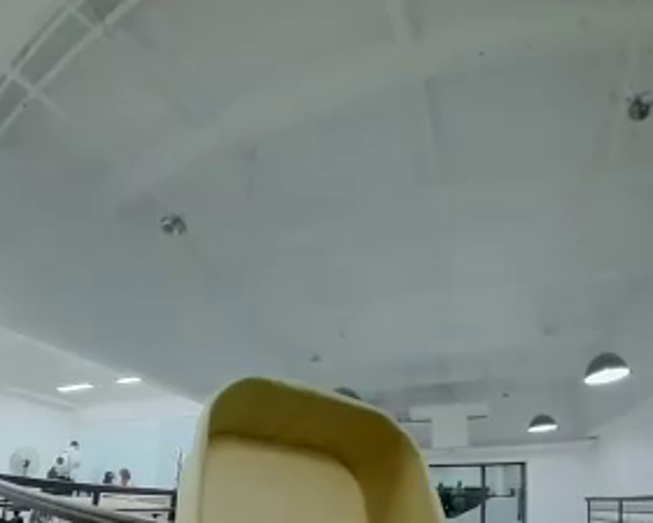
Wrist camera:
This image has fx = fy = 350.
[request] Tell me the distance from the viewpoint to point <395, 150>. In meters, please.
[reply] 2.829 meters or so.
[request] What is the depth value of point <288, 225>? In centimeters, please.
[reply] The depth is 333.7 centimeters.
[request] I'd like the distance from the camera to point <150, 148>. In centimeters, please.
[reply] I'd estimate 246.1 centimeters.
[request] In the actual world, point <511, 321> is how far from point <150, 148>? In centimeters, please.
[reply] ~430.8 centimeters
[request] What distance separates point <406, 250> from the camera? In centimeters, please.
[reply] 368.2 centimeters from the camera.
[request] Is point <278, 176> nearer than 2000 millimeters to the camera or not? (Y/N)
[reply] N
